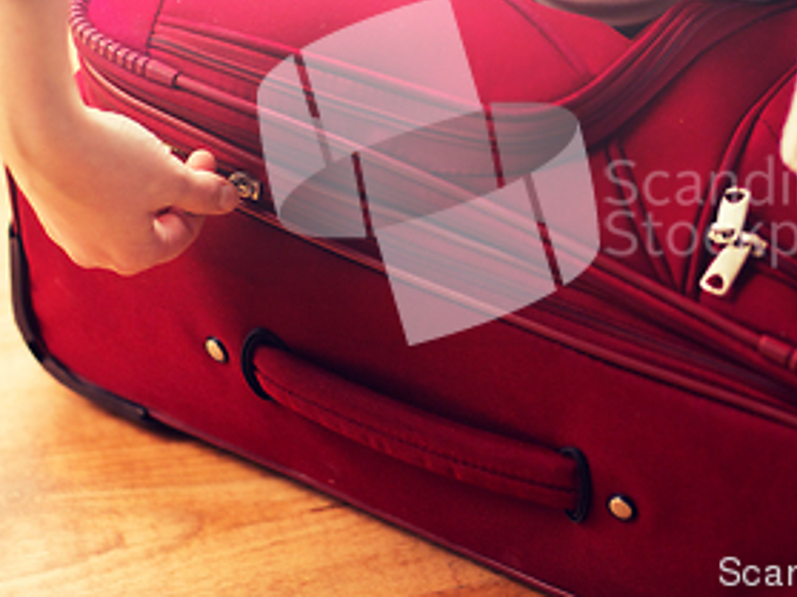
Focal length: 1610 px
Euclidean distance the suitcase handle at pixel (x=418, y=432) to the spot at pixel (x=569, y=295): 13.5 centimetres
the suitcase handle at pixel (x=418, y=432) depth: 90.4 centimetres
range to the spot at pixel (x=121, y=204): 85.1 centimetres
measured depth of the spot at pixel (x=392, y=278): 88.7 centimetres
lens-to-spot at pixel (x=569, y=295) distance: 84.0 centimetres
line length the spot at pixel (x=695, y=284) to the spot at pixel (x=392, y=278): 17.7 centimetres
